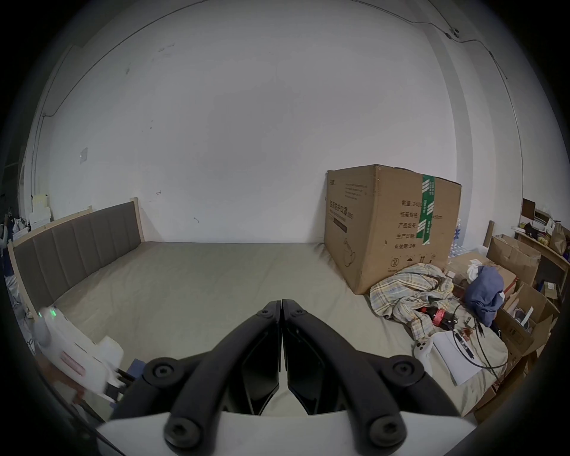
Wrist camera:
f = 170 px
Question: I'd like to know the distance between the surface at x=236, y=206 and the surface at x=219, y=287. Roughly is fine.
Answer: 611 millimetres

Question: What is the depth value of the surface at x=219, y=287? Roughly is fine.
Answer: 646 millimetres

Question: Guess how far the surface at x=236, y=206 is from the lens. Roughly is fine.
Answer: 1109 millimetres

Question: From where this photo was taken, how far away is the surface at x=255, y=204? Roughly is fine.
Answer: 1109 millimetres

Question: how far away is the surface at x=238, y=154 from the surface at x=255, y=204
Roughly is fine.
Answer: 356 millimetres

